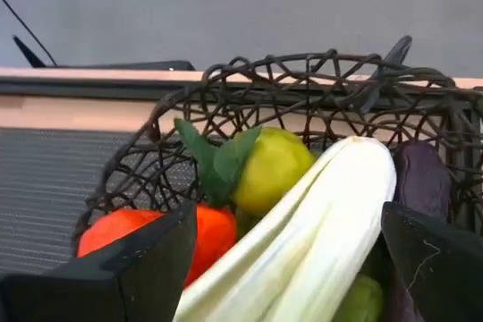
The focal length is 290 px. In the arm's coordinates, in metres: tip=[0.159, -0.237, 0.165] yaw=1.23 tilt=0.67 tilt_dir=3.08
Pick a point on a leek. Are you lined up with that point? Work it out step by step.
Leek: at (314, 223)
Spot straight below the gripper: (306, 221)
Offset right in the image ≈ 0.003 m
Offset up in the image ≈ -0.001 m
Image right, in the arm's axes = (cos(yaw), sin(yaw)) = (cos(1.23), sin(1.23)) = (0.334, 0.942)
Image up, in the arm's axes = (-sin(yaw), cos(yaw)) = (-0.942, 0.334)
Move = offset right * image right + offset up * image up = 0.003 * (0.334, 0.942) + (-0.001) * (-0.942, 0.334) = (0.002, 0.002) m
Goal = tip + move = (0.159, -0.237) + (0.002, 0.002) = (0.161, -0.235) m
Length of the move = sqrt(0.002^2 + 0.002^2) = 0.003 m
Lined up (within 0.02 m)? 0.003 < 0.02, so yes
